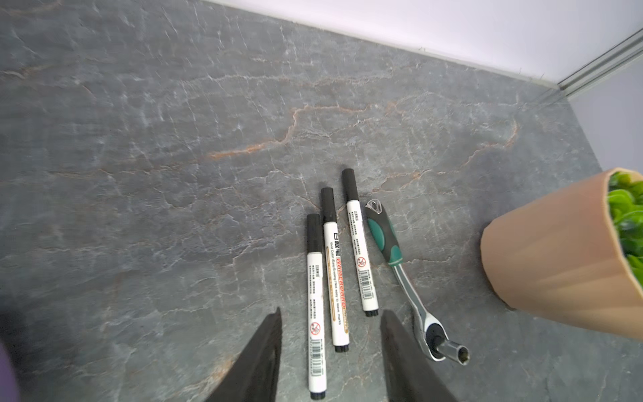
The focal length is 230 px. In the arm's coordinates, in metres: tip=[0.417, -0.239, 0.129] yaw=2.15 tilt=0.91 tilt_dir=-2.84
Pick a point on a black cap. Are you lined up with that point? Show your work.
Black cap: at (329, 212)
Spot straight below the gripper: (282, 311)
Offset right in the picture ≈ 0.039 m
Offset up in the picture ≈ 0.082 m
Picture right, in the arm's axes = (cos(yaw), sin(yaw)) = (cos(2.15), sin(2.15)) = (-0.547, 0.837)
Picture up, in the arm's axes = (-sin(yaw), cos(yaw)) = (-0.837, -0.547)
Move = offset right × picture right + offset up × picture up = 0.039 × (-0.547, 0.837) + 0.082 × (-0.837, -0.547) = (-0.090, -0.012) m
New position = tip + move = (0.417, -0.239) + (-0.090, -0.012) = (0.327, -0.251) m
Distance to move = √((-0.090)² + (-0.012)²) = 0.091 m
Lined up (within 0.02 m)? 0.091 ≥ 0.02, so no
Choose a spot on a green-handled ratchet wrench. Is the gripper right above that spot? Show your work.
Green-handled ratchet wrench: at (438, 348)
Spot straight below the gripper: (282, 311)
Offset right in the picture ≈ 0.142 m
Offset up in the picture ≈ -0.032 m
Picture right, in the arm's axes = (cos(yaw), sin(yaw)) = (cos(2.15), sin(2.15)) = (-0.547, 0.837)
Picture up, in the arm's axes = (-sin(yaw), cos(yaw)) = (-0.837, -0.547)
Move = offset right × picture right + offset up × picture up = 0.142 × (-0.547, 0.837) + (-0.032) × (-0.837, -0.547) = (-0.051, 0.136) m
New position = tip + move = (0.417, -0.239) + (-0.051, 0.136) = (0.366, -0.103) m
Distance to move = √((-0.051)² + 0.136²) = 0.145 m
Lined up (within 0.02 m)? 0.145 ≥ 0.02, so no
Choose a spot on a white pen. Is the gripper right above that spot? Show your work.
White pen: at (362, 264)
Spot straight below the gripper: (282, 311)
Offset right in the picture ≈ 0.072 m
Offset up in the picture ≈ 0.037 m
Picture right, in the arm's axes = (cos(yaw), sin(yaw)) = (cos(2.15), sin(2.15)) = (-0.547, 0.837)
Picture up, in the arm's axes = (-sin(yaw), cos(yaw)) = (-0.837, -0.547)
Move = offset right × picture right + offset up × picture up = 0.072 × (-0.547, 0.837) + 0.037 × (-0.837, -0.547) = (-0.070, 0.040) m
New position = tip + move = (0.417, -0.239) + (-0.070, 0.040) = (0.347, -0.199) m
Distance to move = √((-0.070)² + 0.040²) = 0.081 m
Lined up (within 0.02 m)? 0.081 ≥ 0.02, so no
